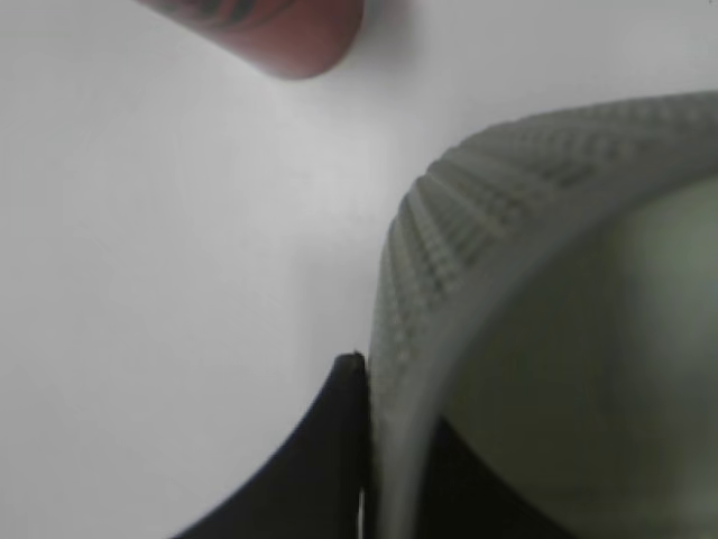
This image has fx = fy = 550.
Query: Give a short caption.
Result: Dark gripper at a ribbed container's rim
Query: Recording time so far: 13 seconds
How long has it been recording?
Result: 13 seconds
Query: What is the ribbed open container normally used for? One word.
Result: Storage
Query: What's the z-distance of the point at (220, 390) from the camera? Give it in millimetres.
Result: The camera is 255 millimetres from the point at (220, 390).
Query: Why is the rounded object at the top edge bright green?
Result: It's red, not green.
